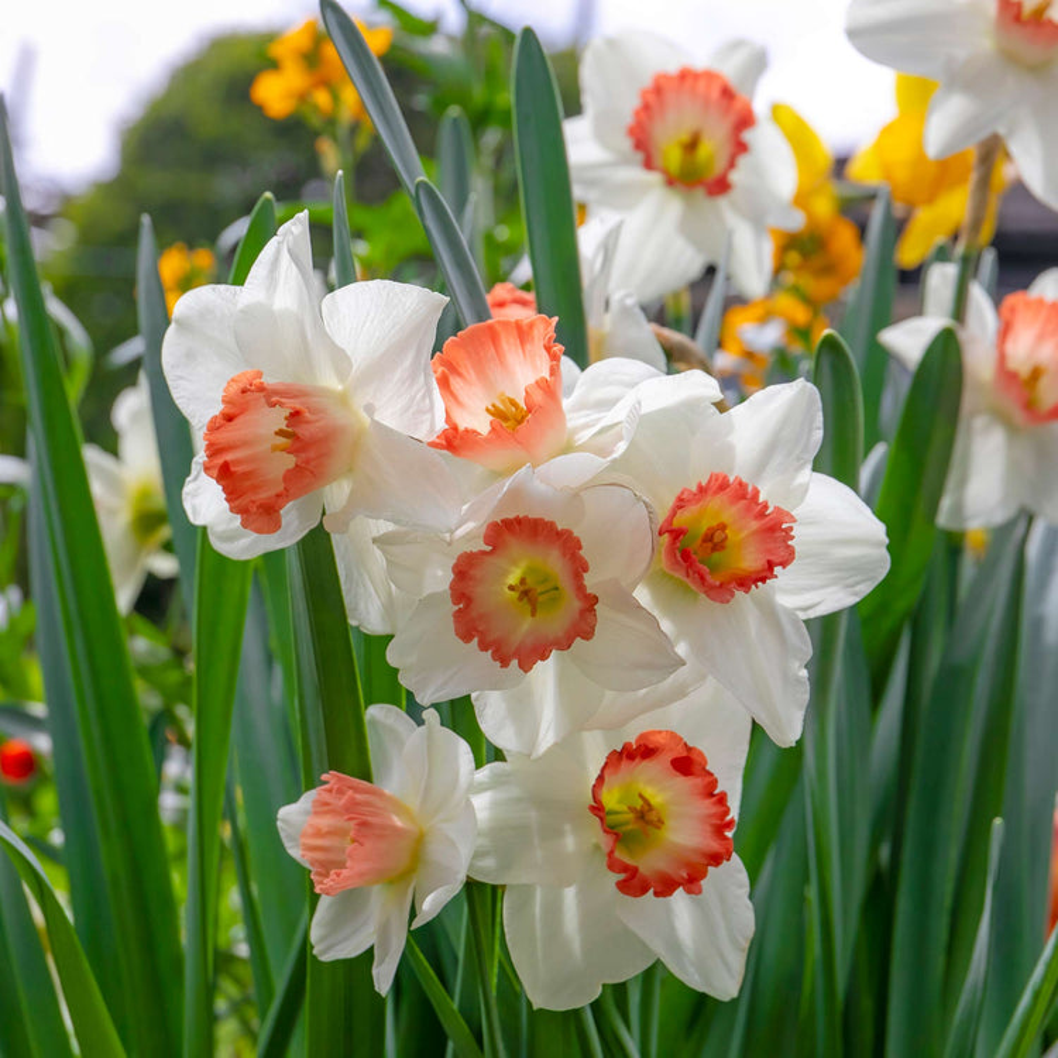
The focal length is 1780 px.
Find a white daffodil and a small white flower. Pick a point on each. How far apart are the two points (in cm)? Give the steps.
White daffodil: pixel (749, 542), depth ≈ 37.7 cm
Small white flower: pixel (385, 838), depth ≈ 39.0 cm
Gap across the image ≈ 10.2 cm
Depth gap = 39.0 - 37.7 = 1.3 cm
Straight-line distance = √(gap across the image² + depth gap²) = √(10.2² + 1.3²) = 10.3 cm
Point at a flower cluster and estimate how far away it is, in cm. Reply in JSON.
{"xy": [529, 604], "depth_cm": 36.1}
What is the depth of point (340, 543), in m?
0.399
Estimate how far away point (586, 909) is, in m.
0.404
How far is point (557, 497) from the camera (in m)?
0.358
